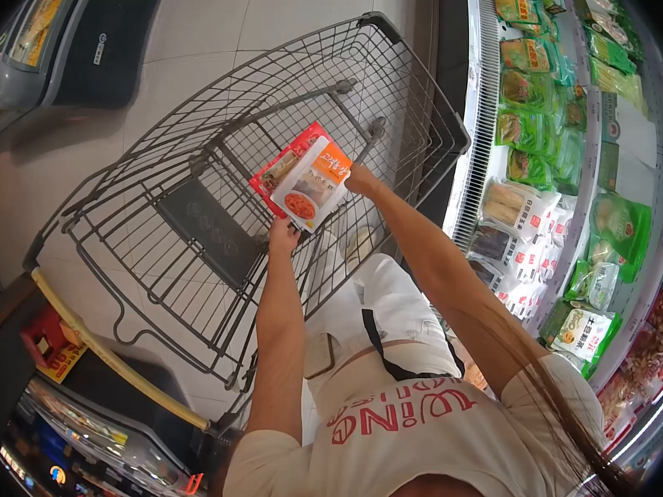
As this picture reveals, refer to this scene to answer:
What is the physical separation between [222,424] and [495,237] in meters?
0.95

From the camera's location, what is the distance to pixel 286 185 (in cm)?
66.7

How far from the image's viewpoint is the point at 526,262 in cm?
68.8

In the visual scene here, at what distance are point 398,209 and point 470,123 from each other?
574mm

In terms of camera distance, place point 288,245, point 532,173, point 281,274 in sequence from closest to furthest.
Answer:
point 281,274 → point 288,245 → point 532,173

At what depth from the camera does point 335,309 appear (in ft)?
1.93

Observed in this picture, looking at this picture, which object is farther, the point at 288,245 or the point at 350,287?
the point at 350,287

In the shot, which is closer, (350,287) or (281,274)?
(281,274)

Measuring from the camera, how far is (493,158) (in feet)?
2.34

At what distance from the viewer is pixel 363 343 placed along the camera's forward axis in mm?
469

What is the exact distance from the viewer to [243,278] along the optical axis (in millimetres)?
547

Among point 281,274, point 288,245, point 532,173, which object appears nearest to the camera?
point 281,274

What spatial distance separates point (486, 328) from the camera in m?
0.26

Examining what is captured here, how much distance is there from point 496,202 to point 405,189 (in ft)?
1.51

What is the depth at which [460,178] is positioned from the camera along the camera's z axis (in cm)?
76.0

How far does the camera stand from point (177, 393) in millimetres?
1655

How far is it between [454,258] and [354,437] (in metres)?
0.24

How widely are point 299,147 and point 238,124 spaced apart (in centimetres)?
19.5

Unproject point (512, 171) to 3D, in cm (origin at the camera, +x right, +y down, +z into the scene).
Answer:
(65.7, -27.9, 72.4)

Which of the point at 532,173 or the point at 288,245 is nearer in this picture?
the point at 288,245

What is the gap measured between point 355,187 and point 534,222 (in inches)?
24.52

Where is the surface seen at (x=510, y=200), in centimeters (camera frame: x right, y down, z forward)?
(58.8, -15.8, 67.8)

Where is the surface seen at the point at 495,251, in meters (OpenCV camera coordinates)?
(0.575, 0.010, 0.759)
